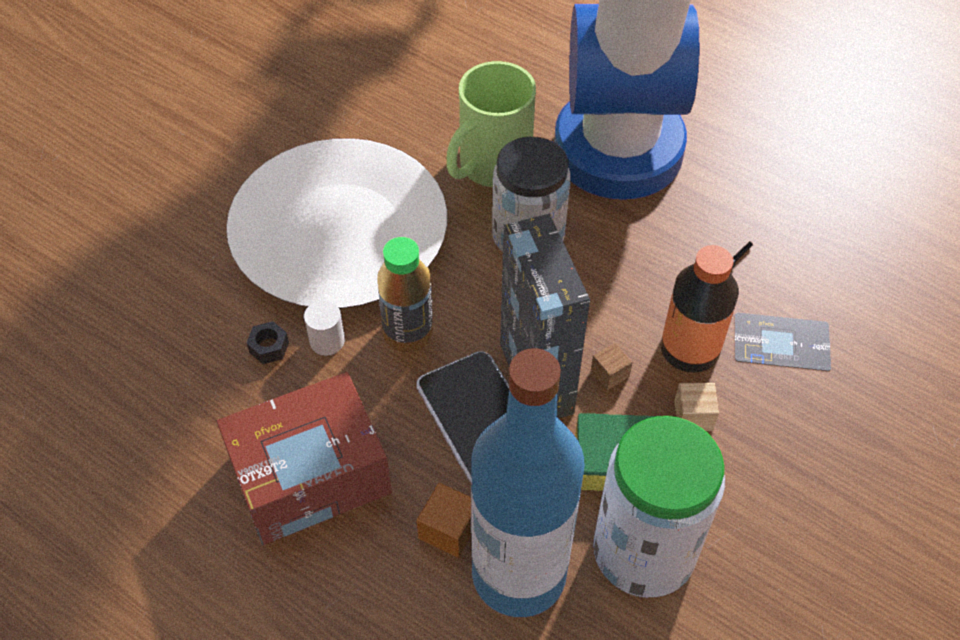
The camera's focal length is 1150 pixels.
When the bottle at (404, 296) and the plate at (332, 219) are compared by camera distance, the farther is the plate.
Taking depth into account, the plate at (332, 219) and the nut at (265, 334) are 0.148 m apart.
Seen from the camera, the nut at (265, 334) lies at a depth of 1.049 m.
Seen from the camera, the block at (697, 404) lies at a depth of 0.982 m.
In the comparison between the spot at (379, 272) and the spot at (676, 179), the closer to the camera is the spot at (379, 272).
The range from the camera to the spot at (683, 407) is 0.980 m.
